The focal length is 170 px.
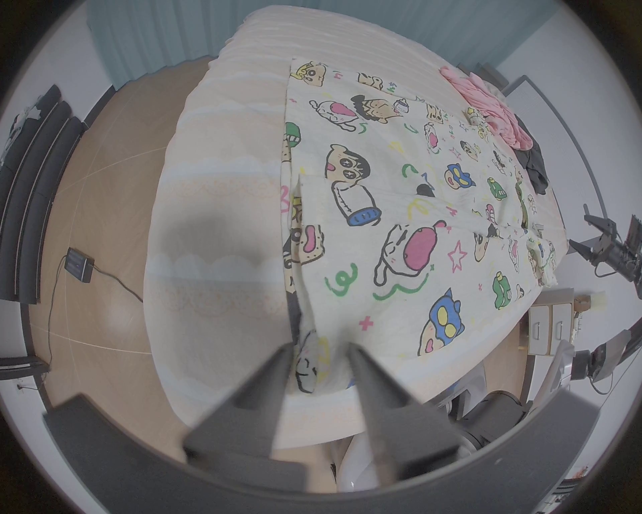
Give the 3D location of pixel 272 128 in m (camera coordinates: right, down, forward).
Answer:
(-0.041, -0.110, 0.125)

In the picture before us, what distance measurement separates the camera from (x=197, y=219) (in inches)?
3.95

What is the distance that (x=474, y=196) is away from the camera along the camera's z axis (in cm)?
16.7

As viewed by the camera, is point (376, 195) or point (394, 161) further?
point (394, 161)

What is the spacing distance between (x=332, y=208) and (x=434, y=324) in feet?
0.347

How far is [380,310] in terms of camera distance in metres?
0.095

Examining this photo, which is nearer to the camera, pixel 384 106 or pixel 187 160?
pixel 187 160

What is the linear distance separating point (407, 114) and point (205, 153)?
0.239m

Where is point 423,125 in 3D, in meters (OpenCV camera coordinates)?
(0.139, -0.175, 0.176)

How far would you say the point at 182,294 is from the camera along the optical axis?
9.0cm

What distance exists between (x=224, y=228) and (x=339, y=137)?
0.120 meters

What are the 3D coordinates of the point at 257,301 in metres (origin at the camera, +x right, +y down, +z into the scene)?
(-0.036, 0.026, 0.096)

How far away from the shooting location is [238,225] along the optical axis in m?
0.104

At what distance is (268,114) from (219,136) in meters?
0.049

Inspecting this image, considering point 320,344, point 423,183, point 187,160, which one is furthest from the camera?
point 423,183

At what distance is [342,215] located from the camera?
101 mm

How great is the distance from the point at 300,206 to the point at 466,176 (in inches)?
9.00

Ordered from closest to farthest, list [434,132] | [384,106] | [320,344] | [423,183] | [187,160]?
[320,344] < [187,160] < [423,183] < [384,106] < [434,132]

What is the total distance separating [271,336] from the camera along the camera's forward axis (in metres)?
0.092

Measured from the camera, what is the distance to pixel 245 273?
0.098 m

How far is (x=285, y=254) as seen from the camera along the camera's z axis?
0.338 feet

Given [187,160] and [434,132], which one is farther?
[434,132]
